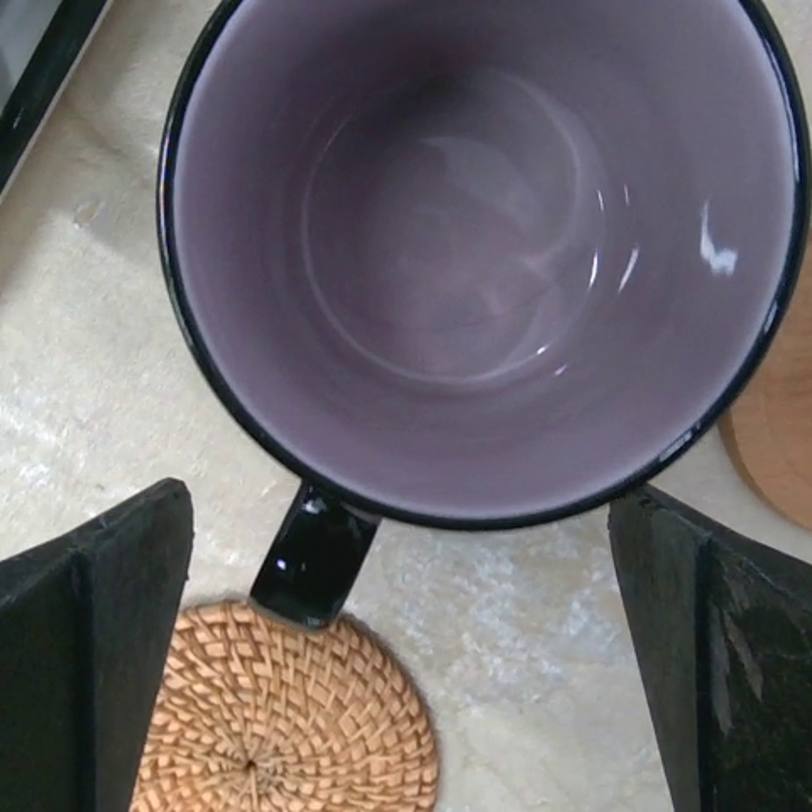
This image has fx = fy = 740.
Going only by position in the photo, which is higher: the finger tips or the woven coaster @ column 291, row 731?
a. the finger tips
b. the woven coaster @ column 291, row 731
a
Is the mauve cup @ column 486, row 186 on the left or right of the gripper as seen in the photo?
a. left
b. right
b
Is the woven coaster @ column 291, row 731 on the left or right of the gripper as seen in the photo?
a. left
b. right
a
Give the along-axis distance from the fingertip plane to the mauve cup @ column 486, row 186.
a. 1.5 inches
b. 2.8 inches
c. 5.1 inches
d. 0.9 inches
b
